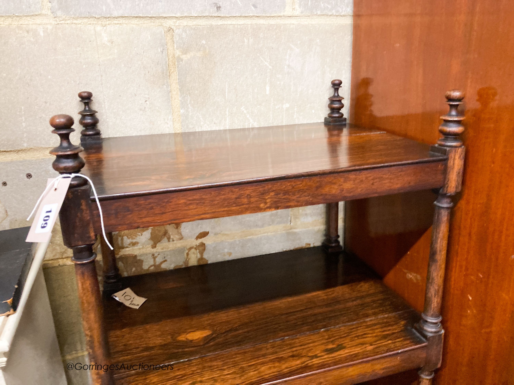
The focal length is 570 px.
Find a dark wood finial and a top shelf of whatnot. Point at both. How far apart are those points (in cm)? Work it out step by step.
Dark wood finial: pixel (66, 147), depth: about 66.7 cm
Top shelf of whatnot: pixel (242, 156), depth: about 84.5 cm
Gap across the image: about 20.1 cm
Depth gap = 84.5 - 66.7 = 17.8 cm
Total distance = sqrt(gap across the image^2 + depth gap^2) = sqrt(20.1^2 + 17.8^2) = 26.8 cm
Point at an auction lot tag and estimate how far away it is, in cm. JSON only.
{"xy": [48, 211], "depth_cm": 65.2}
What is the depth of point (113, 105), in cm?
101.4
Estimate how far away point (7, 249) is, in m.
0.92
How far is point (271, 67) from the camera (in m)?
1.08
